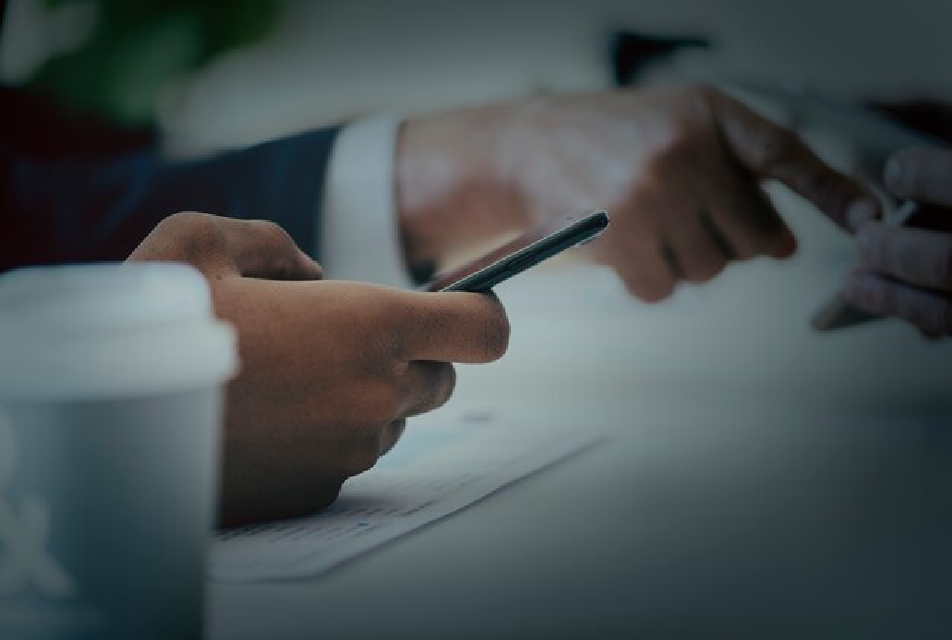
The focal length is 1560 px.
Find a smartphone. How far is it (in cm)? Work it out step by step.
Location: (522, 254)
Opposite edges: (423, 289), (607, 216)
Span in pixels = sqrt((607 - 423)^2 + (289 - 216)^2) = 198 px
Real span ≈ 8.5 cm
Depth = focal length * real span / span in pixels = 1560 * 8.5 / 198 = 67.0 cm
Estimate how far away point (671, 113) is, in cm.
81.0
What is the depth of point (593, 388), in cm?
82.0
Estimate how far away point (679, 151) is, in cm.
81.1
